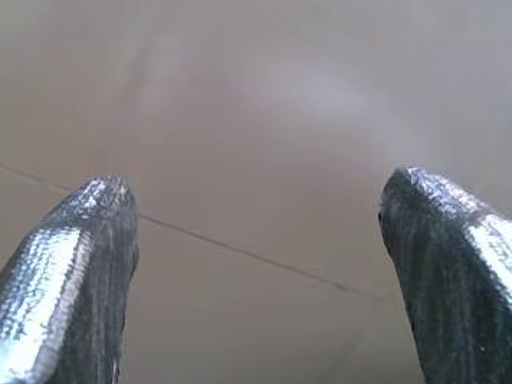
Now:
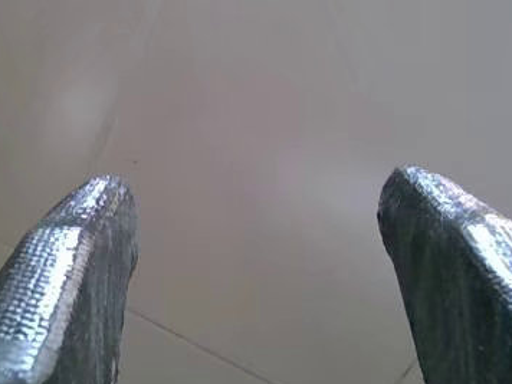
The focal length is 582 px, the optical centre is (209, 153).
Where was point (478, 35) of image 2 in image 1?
out of view
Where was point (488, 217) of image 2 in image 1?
on the gripper
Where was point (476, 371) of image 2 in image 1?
on the gripper
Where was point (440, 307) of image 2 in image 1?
on the gripper
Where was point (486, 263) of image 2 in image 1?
on the gripper
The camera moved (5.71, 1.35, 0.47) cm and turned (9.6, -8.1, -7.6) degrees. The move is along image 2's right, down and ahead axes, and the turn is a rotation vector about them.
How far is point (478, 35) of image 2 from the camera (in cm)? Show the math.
Same point in image 1: out of view, so can't triangulate
Estimated depth ~ 25.0 cm
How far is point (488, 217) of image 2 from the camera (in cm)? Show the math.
Same point in image 1: it moves with the camera, so can't triangulate
Estimated depth ~ 7.5 cm
